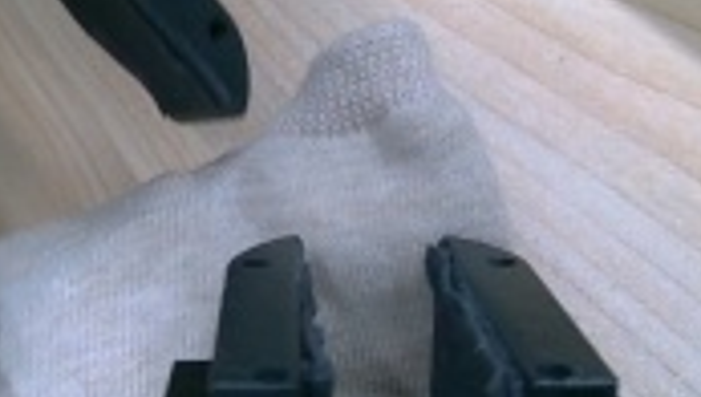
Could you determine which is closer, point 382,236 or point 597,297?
point 382,236

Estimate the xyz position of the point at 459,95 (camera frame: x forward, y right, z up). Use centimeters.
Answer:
(16.2, 1.9, 1.8)

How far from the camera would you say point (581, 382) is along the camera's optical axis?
6.7 cm

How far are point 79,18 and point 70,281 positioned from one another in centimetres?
4.4

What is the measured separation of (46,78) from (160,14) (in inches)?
2.65

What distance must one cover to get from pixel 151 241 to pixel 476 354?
44 mm

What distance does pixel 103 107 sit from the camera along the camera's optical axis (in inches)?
6.56

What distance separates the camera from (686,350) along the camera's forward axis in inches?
5.18

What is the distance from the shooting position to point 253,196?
0.101 metres

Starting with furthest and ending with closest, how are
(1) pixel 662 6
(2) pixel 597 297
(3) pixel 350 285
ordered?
1. (1) pixel 662 6
2. (2) pixel 597 297
3. (3) pixel 350 285

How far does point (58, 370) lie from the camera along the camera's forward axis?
96 mm

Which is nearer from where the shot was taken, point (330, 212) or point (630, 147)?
point (330, 212)

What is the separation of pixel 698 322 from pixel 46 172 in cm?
11.3

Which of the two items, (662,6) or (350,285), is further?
(662,6)

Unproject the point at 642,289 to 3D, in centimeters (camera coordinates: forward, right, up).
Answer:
(13.8, 4.5, -1.4)

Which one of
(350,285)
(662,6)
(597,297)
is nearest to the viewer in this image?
(350,285)

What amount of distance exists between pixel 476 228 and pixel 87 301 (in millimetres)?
45

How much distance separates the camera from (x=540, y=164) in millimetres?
152

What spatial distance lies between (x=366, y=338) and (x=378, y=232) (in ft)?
0.037

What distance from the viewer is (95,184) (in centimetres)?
15.6

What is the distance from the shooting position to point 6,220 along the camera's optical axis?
0.153m

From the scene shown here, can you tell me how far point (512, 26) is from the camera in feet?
0.560

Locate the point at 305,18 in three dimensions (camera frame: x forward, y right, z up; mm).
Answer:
(176, -9, 35)
